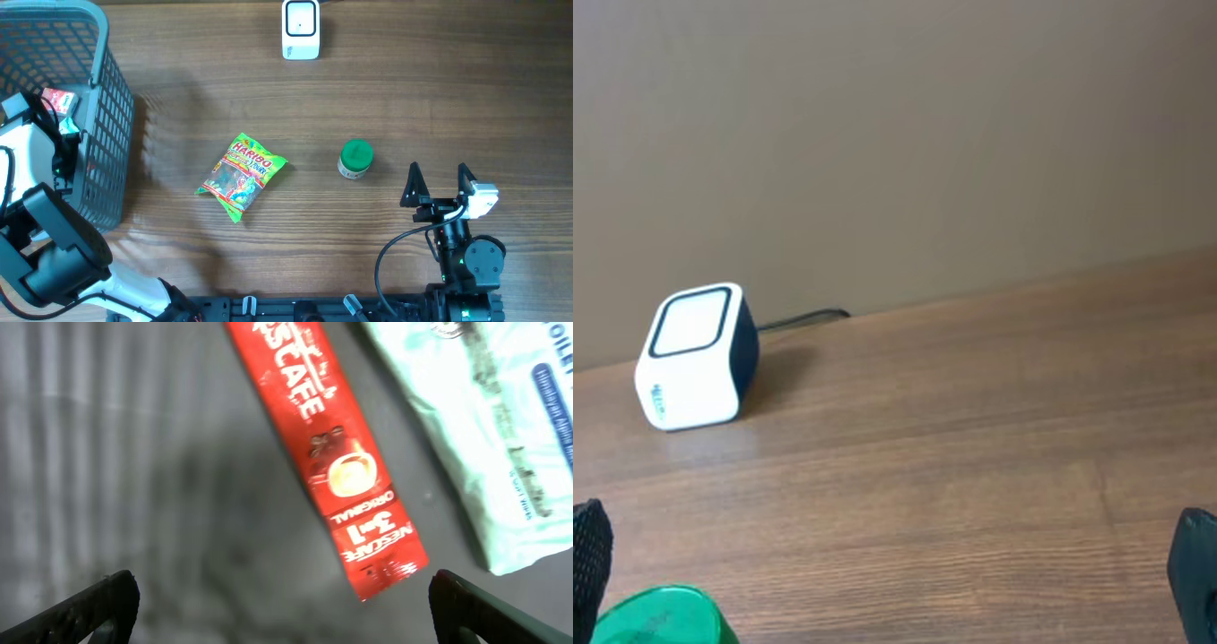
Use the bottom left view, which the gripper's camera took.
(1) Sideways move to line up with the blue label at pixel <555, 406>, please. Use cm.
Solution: Looks like 8.2 cm to the right.
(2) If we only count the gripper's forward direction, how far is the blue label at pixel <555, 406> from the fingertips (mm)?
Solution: Roughly 18 mm.
